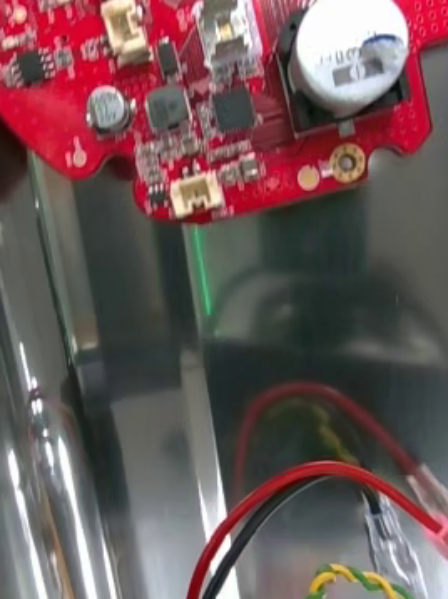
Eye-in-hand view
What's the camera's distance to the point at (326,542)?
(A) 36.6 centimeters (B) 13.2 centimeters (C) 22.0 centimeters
(B)
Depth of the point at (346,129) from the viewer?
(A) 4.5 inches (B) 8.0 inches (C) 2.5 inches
(A)
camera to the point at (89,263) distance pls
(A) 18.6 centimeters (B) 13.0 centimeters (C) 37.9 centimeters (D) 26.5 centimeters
(B)
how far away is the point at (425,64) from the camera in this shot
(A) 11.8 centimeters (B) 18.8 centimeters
(A)
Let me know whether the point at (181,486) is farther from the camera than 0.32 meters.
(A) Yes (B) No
(B)
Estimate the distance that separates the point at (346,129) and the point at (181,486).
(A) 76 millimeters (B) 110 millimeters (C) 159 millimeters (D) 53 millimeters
(A)
